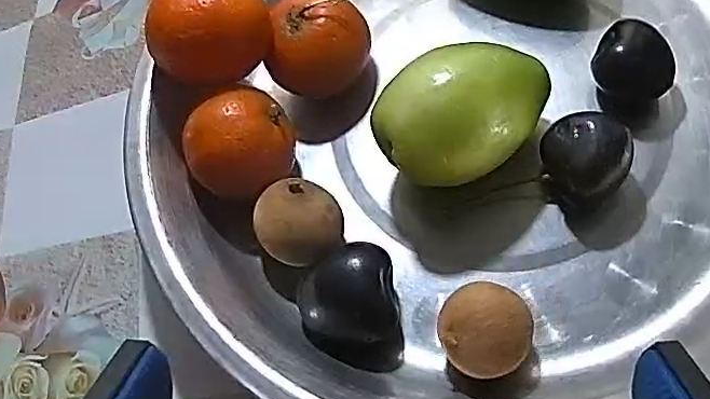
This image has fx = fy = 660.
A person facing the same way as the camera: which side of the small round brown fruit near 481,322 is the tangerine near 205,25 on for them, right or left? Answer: left
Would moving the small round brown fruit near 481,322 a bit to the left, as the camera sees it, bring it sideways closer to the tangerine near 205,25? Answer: yes
